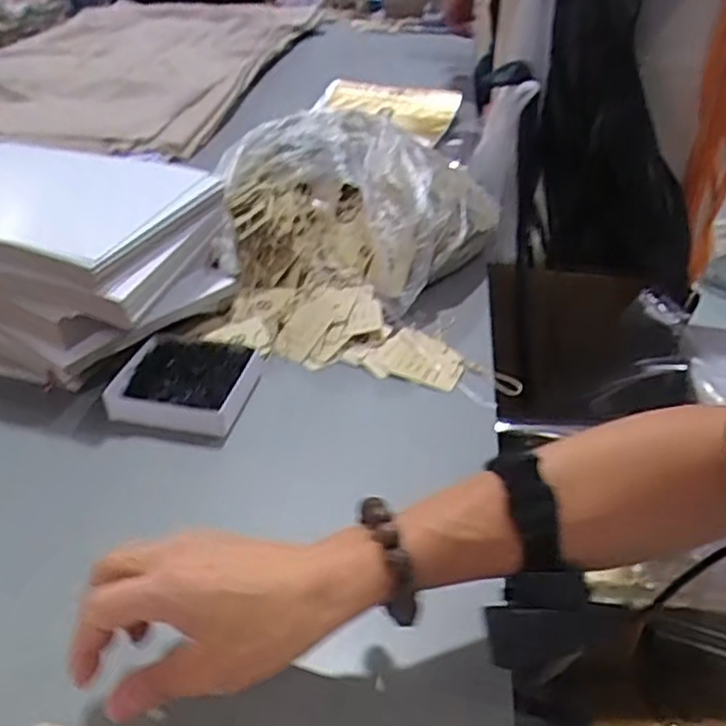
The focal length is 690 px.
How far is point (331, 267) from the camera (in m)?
0.664
